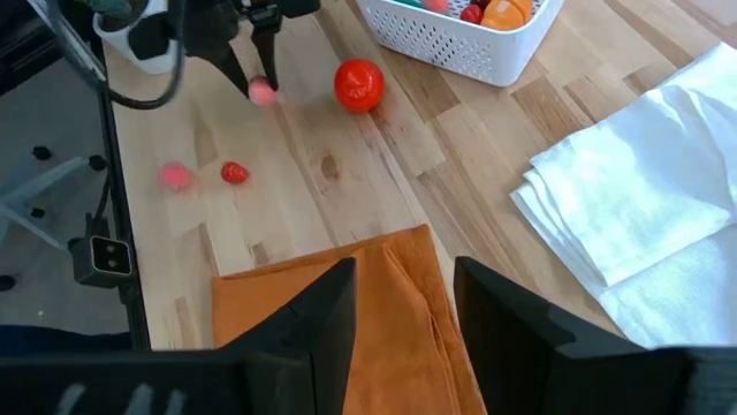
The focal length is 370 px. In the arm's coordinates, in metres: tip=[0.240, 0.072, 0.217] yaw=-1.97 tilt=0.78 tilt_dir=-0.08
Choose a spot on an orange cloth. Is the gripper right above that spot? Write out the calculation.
Orange cloth: at (410, 378)
Going straight down, the gripper lands at: (471, 325)
Error right in the picture: about -0.052 m
Error up in the picture: about -0.041 m
Picture right, in the arm's axes = (cos(yaw), sin(yaw)) = (cos(-1.97), sin(-1.97)) = (-0.389, -0.921)
Picture up, in the arm's axes = (-sin(yaw), cos(yaw)) = (0.921, -0.389)
Move = error right * picture right + error up * picture up = -0.052 * (-0.389, -0.921) + (-0.041) * (0.921, -0.389) = (-0.018, 0.064) m
New position = tip + move = (0.240, 0.072) + (-0.018, 0.064) = (0.222, 0.136) m
Distance to move = sqrt((-0.018)^2 + 0.064^2) = 0.066 m
Lined up (within 0.02 m)? 0.066 >= 0.02, so no
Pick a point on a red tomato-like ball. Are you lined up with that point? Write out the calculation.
Red tomato-like ball: at (359, 76)
Going straight down, the gripper lands at: (471, 325)
Error right in the picture: about -0.087 m
Error up in the picture: about 0.241 m
Picture right, in the arm's axes = (cos(yaw), sin(yaw)) = (cos(-1.97), sin(-1.97)) = (-0.389, -0.921)
Picture up, in the arm's axes = (-sin(yaw), cos(yaw)) = (0.921, -0.389)
Move = error right * picture right + error up * picture up = -0.087 * (-0.389, -0.921) + 0.241 * (0.921, -0.389) = (0.256, -0.014) m
New position = tip + move = (0.240, 0.072) + (0.256, -0.014) = (0.496, 0.058) m
Distance to move = sqrt(0.256^2 + (-0.014)^2) = 0.256 m
Lined up (within 0.02 m)? 0.256 >= 0.02, so no
